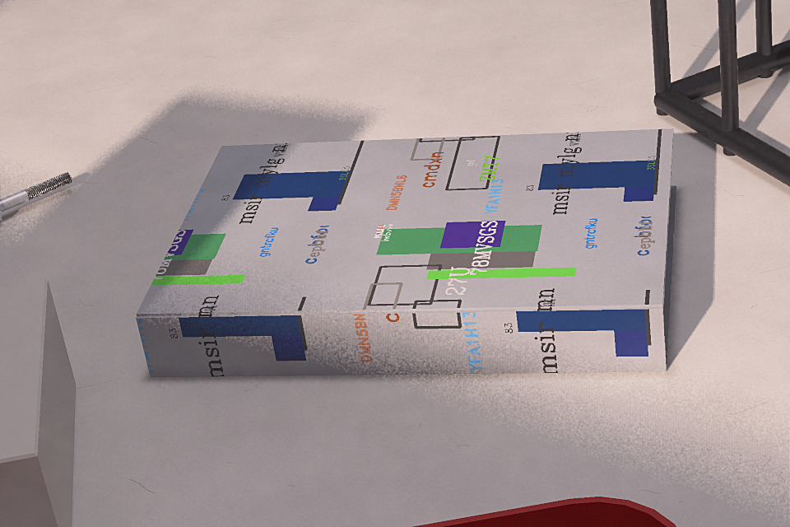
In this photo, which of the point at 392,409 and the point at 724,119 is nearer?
the point at 392,409

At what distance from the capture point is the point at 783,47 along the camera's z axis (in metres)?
0.735

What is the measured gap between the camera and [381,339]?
580 mm

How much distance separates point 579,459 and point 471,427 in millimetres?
39

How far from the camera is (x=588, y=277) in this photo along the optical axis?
1.888 feet

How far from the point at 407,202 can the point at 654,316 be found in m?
0.115

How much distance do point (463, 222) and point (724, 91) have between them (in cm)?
12.6

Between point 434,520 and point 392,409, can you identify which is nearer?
point 434,520

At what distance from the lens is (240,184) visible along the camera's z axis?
2.172ft

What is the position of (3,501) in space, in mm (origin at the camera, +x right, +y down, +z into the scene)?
(-112, 68, 506)

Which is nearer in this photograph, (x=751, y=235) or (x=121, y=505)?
(x=121, y=505)

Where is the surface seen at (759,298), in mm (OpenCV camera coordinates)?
(123, 12, 598)

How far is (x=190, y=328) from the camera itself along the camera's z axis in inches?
23.25

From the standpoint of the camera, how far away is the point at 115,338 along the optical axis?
629 mm

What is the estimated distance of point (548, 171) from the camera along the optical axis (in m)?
0.640

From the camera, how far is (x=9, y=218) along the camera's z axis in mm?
716

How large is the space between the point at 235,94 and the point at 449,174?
174 mm

